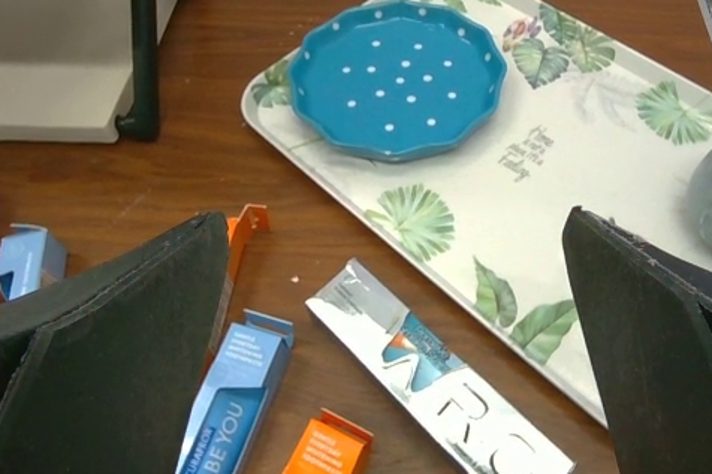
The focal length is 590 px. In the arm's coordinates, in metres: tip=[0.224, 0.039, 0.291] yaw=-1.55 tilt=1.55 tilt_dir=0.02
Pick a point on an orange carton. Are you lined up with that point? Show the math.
Orange carton: pixel (325, 465)
Spot straight below the gripper: (411, 456)
Gap right in the picture ~ -0.049 m
Gap up in the picture ~ -0.011 m
Picture right, in the arm's axes = (cos(yaw), sin(yaw)) = (cos(-1.55), sin(-1.55)) = (0.021, -1.000)
Picture up, in the arm's axes = (-sin(yaw), cos(yaw)) = (1.000, 0.021)
Move = gap right * picture right + gap up * picture up = -0.049 * (0.021, -1.000) + (-0.011) * (1.000, 0.021) = (-0.012, 0.049) m
New position = tip + move = (0.224, 0.039) + (-0.012, 0.049) = (0.212, 0.088) m
Length of the move = sqrt((-0.012)**2 + 0.049**2) = 0.050 m
Lined up (within 0.02 m)? 0.050 >= 0.02, so no
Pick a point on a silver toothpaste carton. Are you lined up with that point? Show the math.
Silver toothpaste carton: pixel (482, 431)
Spot straight below the gripper: (411, 456)
Gap right in the picture ~ 0.042 m
Gap up in the picture ~ 0.005 m
Picture right, in the arm's axes = (cos(yaw), sin(yaw)) = (cos(-1.55), sin(-1.55)) = (0.021, -1.000)
Picture up, in the arm's axes = (-sin(yaw), cos(yaw)) = (1.000, 0.021)
Move = gap right * picture right + gap up * picture up = 0.042 * (0.021, -1.000) + 0.005 * (1.000, 0.021) = (0.006, -0.042) m
New position = tip + move = (0.224, 0.039) + (0.006, -0.042) = (0.230, -0.003) m
Length of the move = sqrt(0.006**2 + (-0.042)**2) = 0.042 m
Lined up (within 0.02 m)? 0.042 >= 0.02, so no
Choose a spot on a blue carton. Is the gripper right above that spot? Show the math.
Blue carton: pixel (30, 262)
Spot straight below the gripper: (411, 456)
Gap right in the picture ~ -0.270 m
Gap up in the picture ~ 0.119 m
Picture right, in the arm's axes = (cos(yaw), sin(yaw)) = (cos(-1.55), sin(-1.55)) = (0.021, -1.000)
Picture up, in the arm's axes = (-sin(yaw), cos(yaw)) = (1.000, 0.021)
Move = gap right * picture right + gap up * picture up = -0.270 * (0.021, -1.000) + 0.119 * (1.000, 0.021) = (0.113, 0.272) m
New position = tip + move = (0.224, 0.039) + (0.113, 0.272) = (0.337, 0.311) m
Length of the move = sqrt(0.113**2 + 0.272**2) = 0.295 m
Lined up (within 0.02 m)? 0.295 >= 0.02, so no
